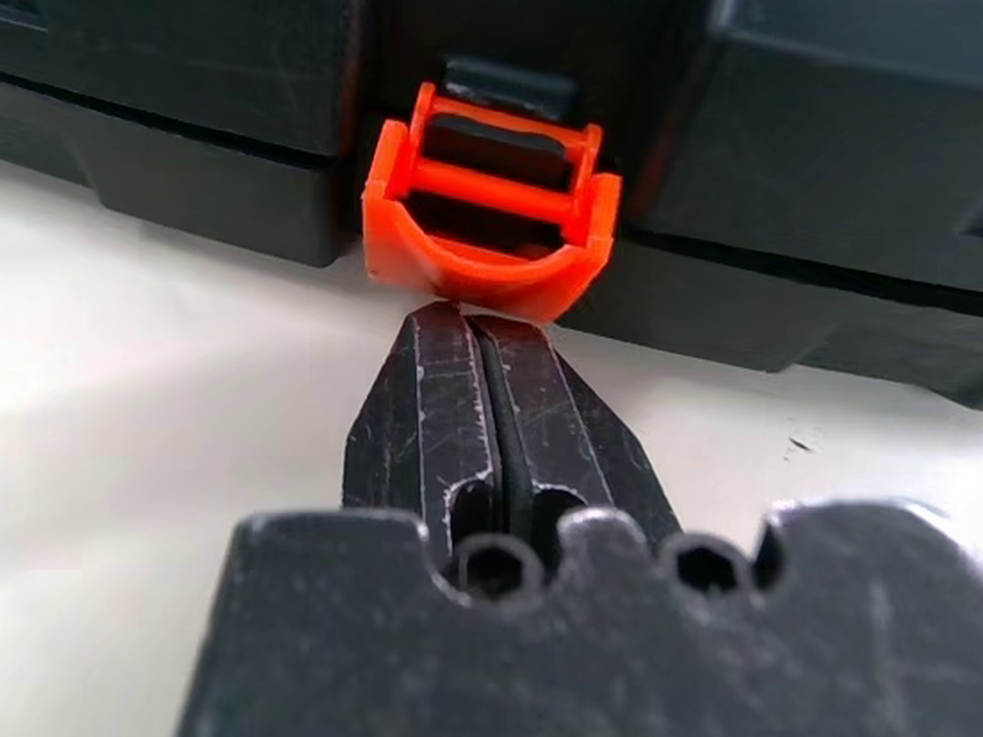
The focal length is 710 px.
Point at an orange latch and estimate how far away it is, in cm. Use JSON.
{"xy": [453, 232], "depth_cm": 8.7}
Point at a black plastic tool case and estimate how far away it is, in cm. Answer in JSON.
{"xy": [196, 54], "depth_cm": 7.8}
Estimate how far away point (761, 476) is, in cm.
10.0
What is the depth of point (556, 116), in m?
0.079
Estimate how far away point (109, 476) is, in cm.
9.6
